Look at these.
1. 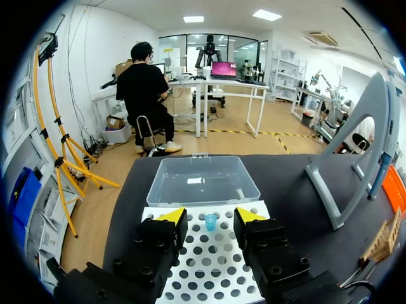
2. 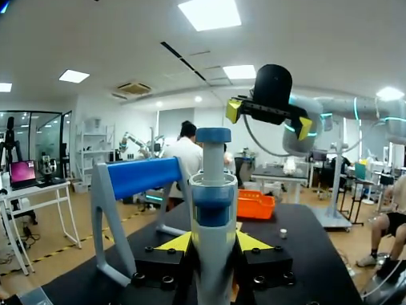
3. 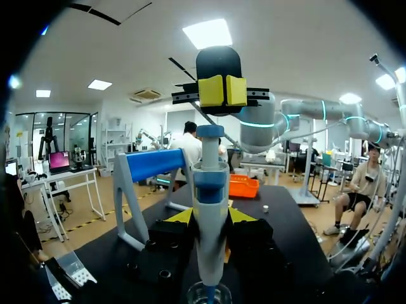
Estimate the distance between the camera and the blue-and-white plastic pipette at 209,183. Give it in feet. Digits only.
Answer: 0.3
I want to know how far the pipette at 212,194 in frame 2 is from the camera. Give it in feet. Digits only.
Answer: 0.3
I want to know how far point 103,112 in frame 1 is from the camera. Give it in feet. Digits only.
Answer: 5.2
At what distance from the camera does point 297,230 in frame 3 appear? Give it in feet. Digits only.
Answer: 1.2
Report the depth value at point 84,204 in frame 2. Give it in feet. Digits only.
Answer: 8.5
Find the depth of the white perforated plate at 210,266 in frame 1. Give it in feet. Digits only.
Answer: 0.3
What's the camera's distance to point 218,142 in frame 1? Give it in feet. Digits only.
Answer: 5.6
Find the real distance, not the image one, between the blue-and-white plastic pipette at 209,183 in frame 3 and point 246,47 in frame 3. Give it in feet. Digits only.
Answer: 8.0
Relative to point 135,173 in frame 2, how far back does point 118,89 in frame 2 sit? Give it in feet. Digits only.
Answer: 11.6
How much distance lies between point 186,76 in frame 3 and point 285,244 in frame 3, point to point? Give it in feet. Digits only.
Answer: 11.2
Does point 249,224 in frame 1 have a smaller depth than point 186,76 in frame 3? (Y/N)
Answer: Y
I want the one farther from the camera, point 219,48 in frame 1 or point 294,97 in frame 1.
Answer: point 219,48 in frame 1
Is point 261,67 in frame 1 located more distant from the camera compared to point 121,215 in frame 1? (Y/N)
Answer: Y
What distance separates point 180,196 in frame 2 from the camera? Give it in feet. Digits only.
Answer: 5.8
